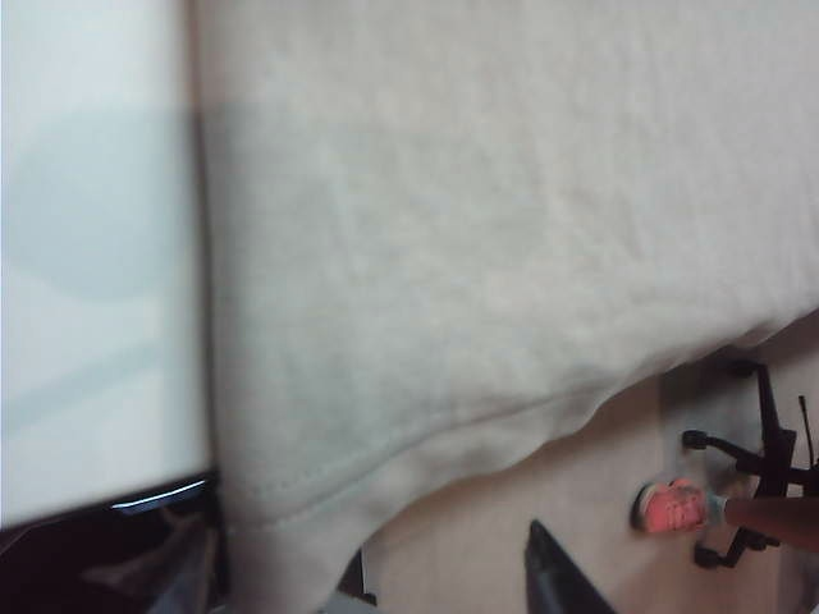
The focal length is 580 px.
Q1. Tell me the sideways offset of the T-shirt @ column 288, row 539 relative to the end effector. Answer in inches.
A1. Centering the tool tip on the T-shirt @ column 288, row 539 calls for a sideways translation of 0.4 inches to the left.

